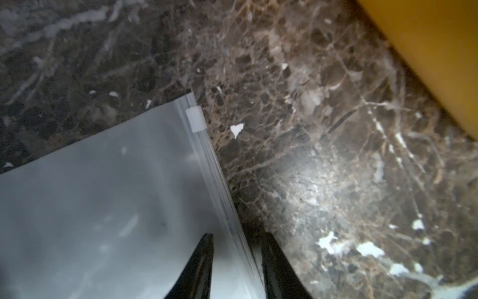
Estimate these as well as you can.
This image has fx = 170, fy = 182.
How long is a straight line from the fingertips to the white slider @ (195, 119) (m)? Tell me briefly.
The white slider @ (195, 119) sits 0.067 m from the gripper's fingertips.
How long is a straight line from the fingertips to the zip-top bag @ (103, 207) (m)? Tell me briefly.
The zip-top bag @ (103, 207) sits 0.082 m from the gripper's fingertips.
